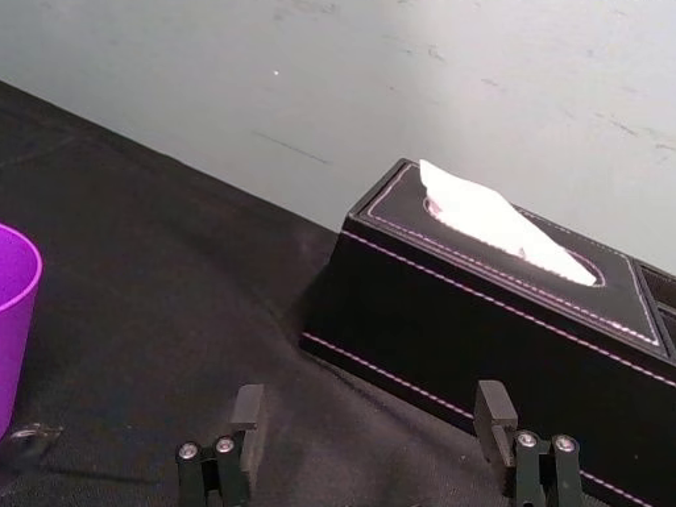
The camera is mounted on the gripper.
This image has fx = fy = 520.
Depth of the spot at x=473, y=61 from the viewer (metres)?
0.590 metres
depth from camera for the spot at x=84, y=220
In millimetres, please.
353 millimetres
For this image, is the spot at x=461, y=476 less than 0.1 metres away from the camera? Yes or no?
no
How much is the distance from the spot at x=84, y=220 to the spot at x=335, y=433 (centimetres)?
22.4 centimetres
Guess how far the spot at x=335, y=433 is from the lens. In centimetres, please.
26.8 centimetres
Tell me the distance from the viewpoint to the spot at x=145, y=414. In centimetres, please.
24.3 centimetres
